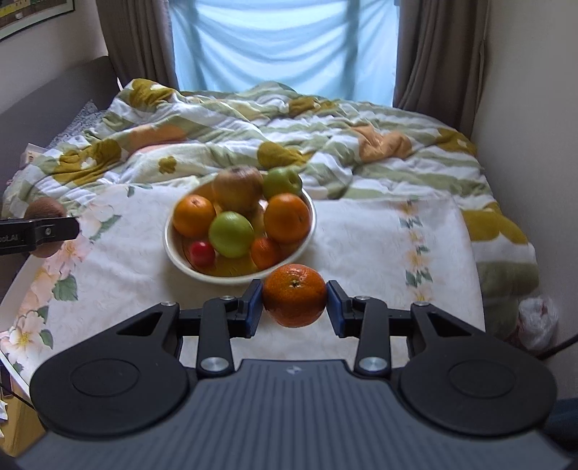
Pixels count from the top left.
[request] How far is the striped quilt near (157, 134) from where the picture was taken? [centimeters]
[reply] 87.5 cm
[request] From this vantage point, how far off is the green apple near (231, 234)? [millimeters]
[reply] 294 mm
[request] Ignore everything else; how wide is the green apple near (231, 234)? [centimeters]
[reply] 5.1 cm
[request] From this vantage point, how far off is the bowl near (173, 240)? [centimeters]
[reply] 31.7 cm
